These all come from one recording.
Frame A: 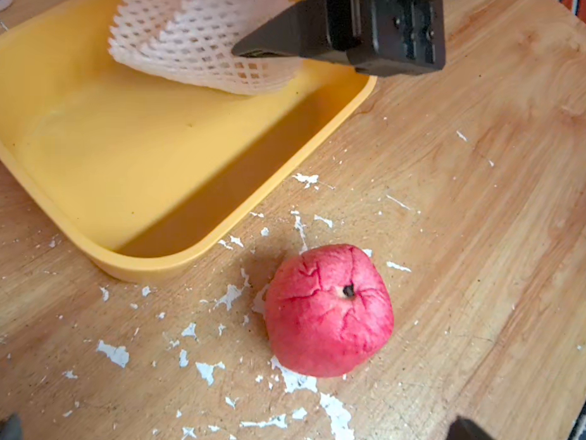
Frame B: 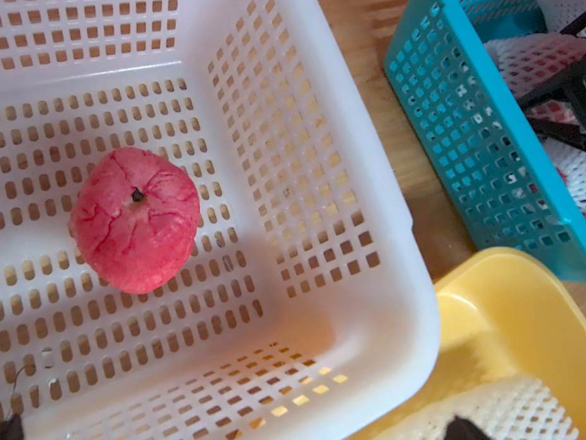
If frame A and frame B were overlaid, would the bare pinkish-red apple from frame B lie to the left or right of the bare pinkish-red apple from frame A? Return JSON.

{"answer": "left"}

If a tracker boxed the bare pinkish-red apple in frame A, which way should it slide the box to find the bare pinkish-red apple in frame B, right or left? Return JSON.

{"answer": "left"}

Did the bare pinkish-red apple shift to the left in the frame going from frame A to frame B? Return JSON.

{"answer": "yes"}

